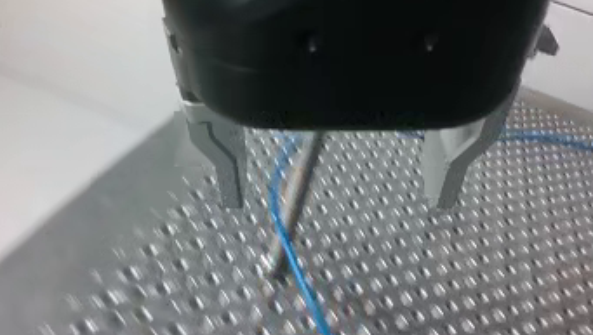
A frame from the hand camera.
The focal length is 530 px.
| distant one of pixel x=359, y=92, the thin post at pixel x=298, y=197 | thin post at pixel x=298, y=197 |
